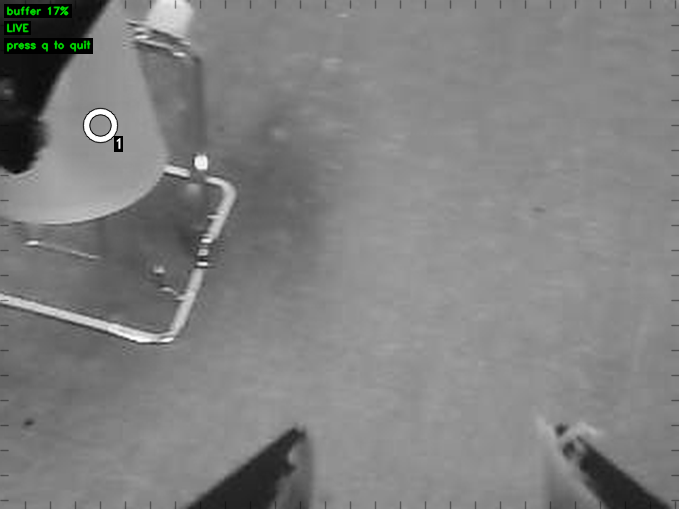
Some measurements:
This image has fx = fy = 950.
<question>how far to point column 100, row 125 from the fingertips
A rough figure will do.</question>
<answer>Something like 306 millimeters.</answer>
